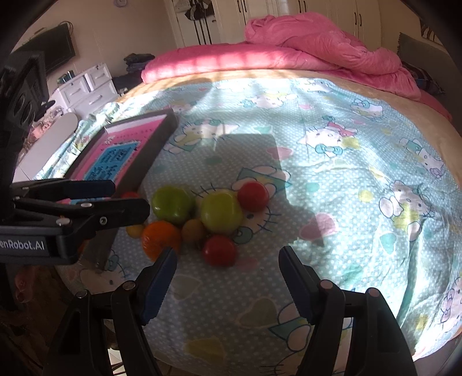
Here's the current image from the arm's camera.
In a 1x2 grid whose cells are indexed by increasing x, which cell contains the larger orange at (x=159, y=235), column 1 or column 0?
column 0
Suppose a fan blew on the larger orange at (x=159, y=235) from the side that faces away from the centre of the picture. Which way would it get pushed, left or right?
right
